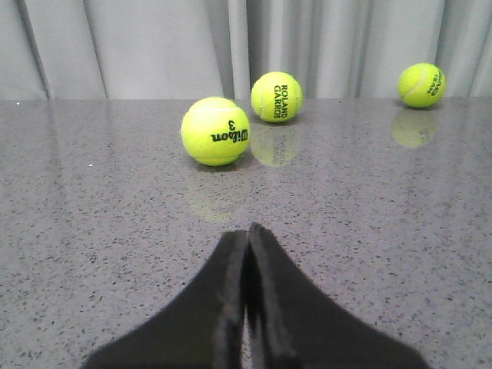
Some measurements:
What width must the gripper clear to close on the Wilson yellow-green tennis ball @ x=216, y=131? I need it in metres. 0.067 m, roughly.
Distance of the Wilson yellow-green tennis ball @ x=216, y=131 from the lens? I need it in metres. Roughly 0.346 m from the viewpoint.
